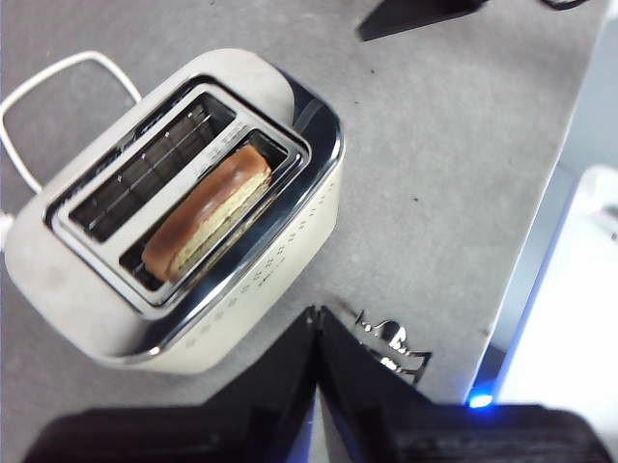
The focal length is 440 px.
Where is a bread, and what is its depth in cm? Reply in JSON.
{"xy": [208, 222], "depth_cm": 27.9}
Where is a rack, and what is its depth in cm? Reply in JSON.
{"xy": [391, 341], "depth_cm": 46.3}
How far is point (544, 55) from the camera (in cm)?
59.2
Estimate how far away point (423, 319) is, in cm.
47.1
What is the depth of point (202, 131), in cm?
38.1
